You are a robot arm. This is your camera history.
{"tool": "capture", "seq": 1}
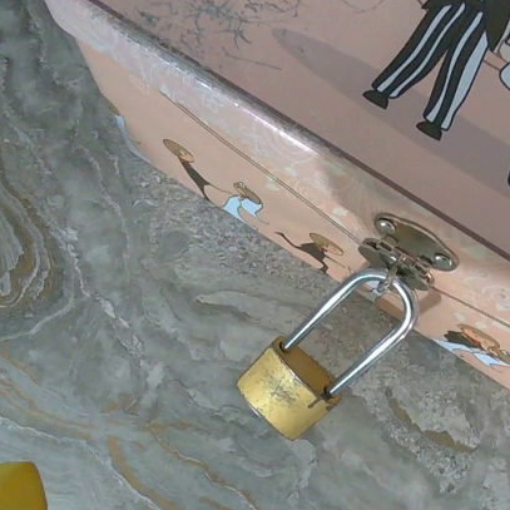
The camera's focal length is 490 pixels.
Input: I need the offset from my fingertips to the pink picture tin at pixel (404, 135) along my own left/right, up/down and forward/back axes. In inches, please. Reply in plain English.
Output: Roughly 1.1 inches right, 2.3 inches up and 2.0 inches forward.
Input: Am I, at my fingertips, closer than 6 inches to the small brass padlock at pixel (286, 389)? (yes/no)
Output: Yes.
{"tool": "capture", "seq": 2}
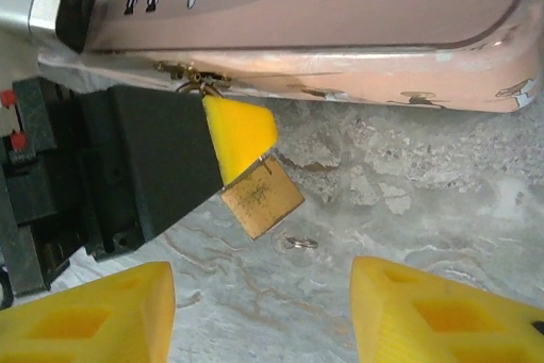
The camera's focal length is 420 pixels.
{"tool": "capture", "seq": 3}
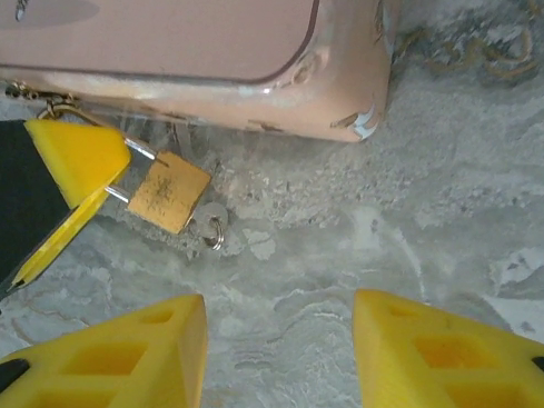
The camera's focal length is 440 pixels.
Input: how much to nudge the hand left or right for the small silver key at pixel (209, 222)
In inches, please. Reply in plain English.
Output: I'd say 1.2 inches left.
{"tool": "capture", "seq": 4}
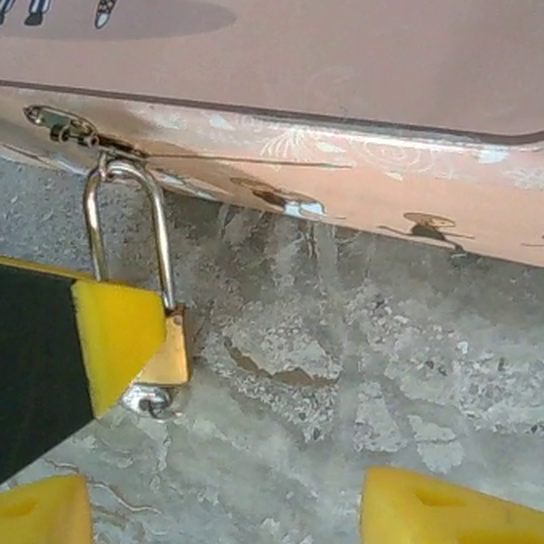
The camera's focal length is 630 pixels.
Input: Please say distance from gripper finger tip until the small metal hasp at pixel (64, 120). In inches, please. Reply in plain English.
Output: Around 4.0 inches, I'd say.
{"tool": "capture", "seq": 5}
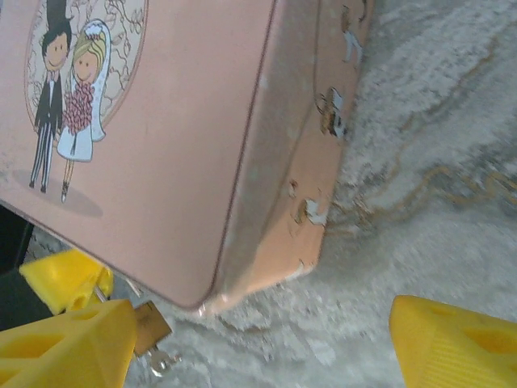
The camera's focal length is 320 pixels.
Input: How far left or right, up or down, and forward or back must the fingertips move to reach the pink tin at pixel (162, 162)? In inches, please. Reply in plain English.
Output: Move the gripper 1.5 inches left, 1.2 inches up and 1.8 inches forward.
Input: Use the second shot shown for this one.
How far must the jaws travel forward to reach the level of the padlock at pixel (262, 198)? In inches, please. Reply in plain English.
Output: Roughly 3.1 inches ahead of the tips.
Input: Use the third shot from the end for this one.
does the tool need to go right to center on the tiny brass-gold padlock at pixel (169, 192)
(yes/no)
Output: No.
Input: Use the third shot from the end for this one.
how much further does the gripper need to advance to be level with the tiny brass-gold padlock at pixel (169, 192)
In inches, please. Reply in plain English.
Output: Close to 3.5 inches.
